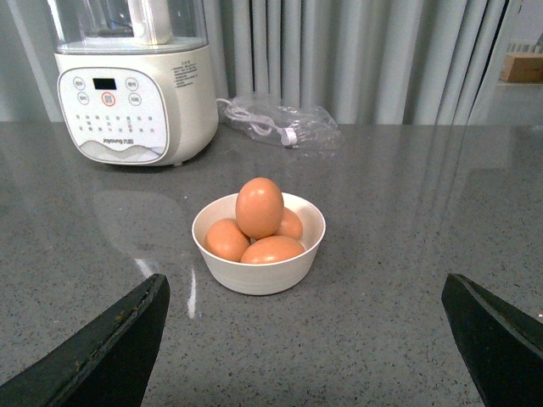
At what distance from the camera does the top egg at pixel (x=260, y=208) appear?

About 27.9cm.

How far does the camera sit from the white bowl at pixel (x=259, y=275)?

About 26.5cm.

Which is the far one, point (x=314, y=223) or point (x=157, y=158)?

Point (x=157, y=158).

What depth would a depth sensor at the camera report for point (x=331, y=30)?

About 64.9cm.

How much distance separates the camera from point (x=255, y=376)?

About 22.8cm.

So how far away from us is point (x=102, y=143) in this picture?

About 47.3cm.

